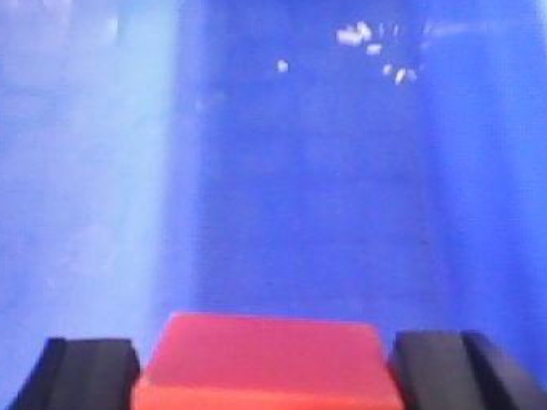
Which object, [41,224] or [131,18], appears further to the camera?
[131,18]

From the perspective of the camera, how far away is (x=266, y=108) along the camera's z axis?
410mm

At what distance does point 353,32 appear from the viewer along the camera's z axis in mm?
435

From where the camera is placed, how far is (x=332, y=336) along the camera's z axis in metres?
0.119

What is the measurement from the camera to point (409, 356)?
0.352ft

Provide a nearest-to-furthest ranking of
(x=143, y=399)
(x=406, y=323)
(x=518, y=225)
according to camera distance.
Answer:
(x=143, y=399) → (x=518, y=225) → (x=406, y=323)

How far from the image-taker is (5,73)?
42.4 cm

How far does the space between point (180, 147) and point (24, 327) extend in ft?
0.374

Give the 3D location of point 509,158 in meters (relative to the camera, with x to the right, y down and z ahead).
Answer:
(0.077, -0.015, 0.262)

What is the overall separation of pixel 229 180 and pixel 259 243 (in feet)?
0.124

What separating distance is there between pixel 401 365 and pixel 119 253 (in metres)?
0.274

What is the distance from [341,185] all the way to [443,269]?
0.063 metres

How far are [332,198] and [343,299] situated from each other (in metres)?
0.053

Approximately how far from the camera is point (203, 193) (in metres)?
0.383

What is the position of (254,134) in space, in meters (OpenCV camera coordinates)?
(-0.009, -0.036, 0.401)

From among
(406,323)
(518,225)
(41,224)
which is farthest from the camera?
(41,224)

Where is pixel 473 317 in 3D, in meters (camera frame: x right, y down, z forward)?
(0.082, 0.046, 0.330)

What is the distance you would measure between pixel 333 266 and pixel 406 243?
0.035 metres

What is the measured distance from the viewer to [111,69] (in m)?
0.425

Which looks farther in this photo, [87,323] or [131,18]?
[131,18]

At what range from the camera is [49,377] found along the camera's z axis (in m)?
0.101

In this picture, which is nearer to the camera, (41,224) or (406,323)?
(406,323)

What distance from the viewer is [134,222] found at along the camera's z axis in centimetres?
37.5
